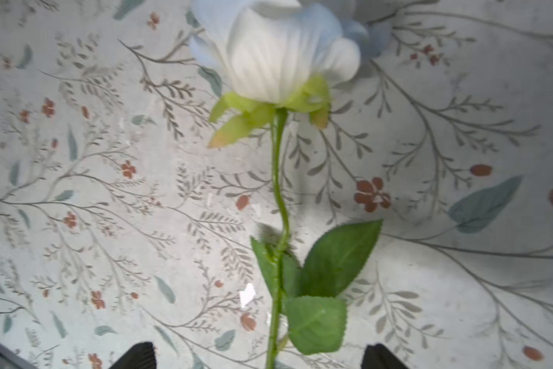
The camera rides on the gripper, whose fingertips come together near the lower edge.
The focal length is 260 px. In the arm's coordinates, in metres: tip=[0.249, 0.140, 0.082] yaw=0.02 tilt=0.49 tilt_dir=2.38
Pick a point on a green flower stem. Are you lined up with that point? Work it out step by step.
Green flower stem: at (284, 238)
Going straight down, the gripper lands at: (301, 284)
Offset right in the image ≈ -0.012 m
Offset up in the image ≈ 0.025 m
Image right, in the arm's axes = (cos(yaw), sin(yaw)) = (cos(0.02), sin(0.02)) = (1.000, 0.020)
Image up, in the arm's axes = (-sin(yaw), cos(yaw)) = (-0.020, 1.000)
Move = offset right · image right + offset up · image up = -0.012 · (1.000, 0.020) + 0.025 · (-0.020, 1.000) = (-0.013, 0.025) m
Target = tip + move = (0.249, 0.140) + (-0.013, 0.025) = (0.236, 0.165) m
Distance to move = √((-0.013)² + 0.025²) = 0.028 m
Lined up (within 0.02 m)? 0.028 ≥ 0.02, so no
